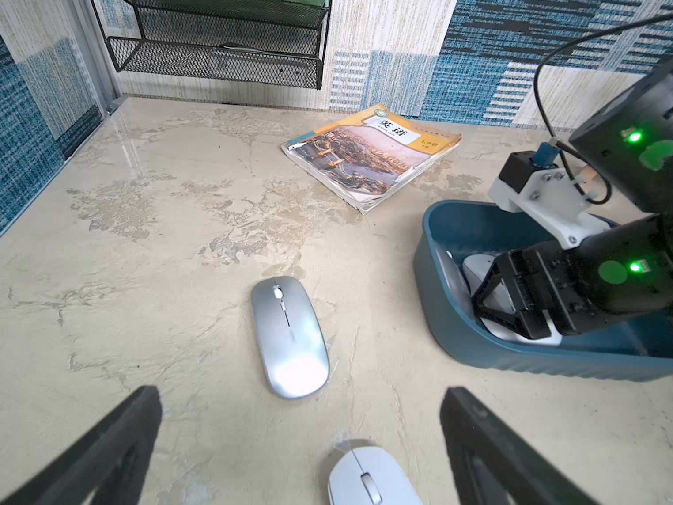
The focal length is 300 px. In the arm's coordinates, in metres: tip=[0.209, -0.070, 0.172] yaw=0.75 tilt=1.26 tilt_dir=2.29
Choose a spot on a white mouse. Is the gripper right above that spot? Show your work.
White mouse: pixel (369, 480)
Going straight down, the gripper lands at: (283, 480)
Gap right in the image ≈ 0.056 m
Gap up in the image ≈ -0.002 m
Image right, in the arm's axes = (cos(yaw), sin(yaw)) = (cos(0.75), sin(0.75)) = (0.732, 0.682)
Image up, in the arm's axes = (-sin(yaw), cos(yaw)) = (-0.682, 0.732)
Move = gap right · image right + gap up · image up = 0.056 · (0.732, 0.682) + (-0.002) · (-0.682, 0.732) = (0.042, 0.037) m
Target = tip + move = (0.209, -0.070) + (0.042, 0.037) = (0.251, -0.033) m
Distance to move = √(0.042² + 0.037²) = 0.056 m
Lined up (within 0.02 m)? 0.056 ≥ 0.02, so no
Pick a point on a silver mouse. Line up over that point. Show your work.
Silver mouse: pixel (290, 338)
Going straight down, the gripper lands at: (283, 480)
Gap right in the image ≈ 0.000 m
Gap up in the image ≈ 0.087 m
Image right, in the arm's axes = (cos(yaw), sin(yaw)) = (cos(0.75), sin(0.75)) = (0.732, 0.682)
Image up, in the arm's axes = (-sin(yaw), cos(yaw)) = (-0.682, 0.732)
Move = gap right · image right + gap up · image up = 0.000 · (0.732, 0.682) + 0.087 · (-0.682, 0.732) = (-0.059, 0.064) m
Target = tip + move = (0.209, -0.070) + (-0.059, 0.064) = (0.150, -0.006) m
Distance to move = √((-0.059)² + 0.064²) = 0.087 m
Lined up before the move (within 0.02 m)? 0.087 ≥ 0.02, so no
